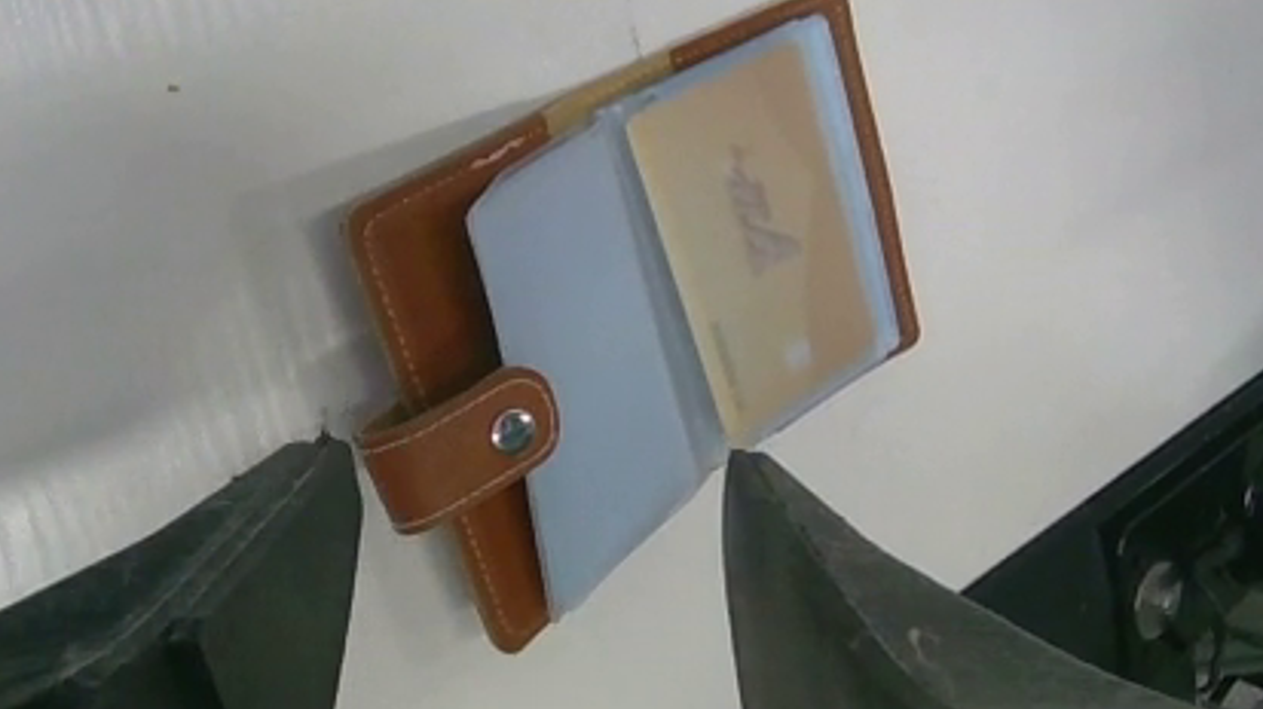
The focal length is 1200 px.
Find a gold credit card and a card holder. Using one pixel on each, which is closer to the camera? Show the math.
Gold credit card: at (732, 160), depth ≈ 28.6 cm
Card holder: at (475, 420), depth ≈ 21.8 cm
Comparison: 21.8 < 28.6
Closer: card holder
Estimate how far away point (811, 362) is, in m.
0.31
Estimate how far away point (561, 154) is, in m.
0.26
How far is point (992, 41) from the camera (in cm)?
34.9
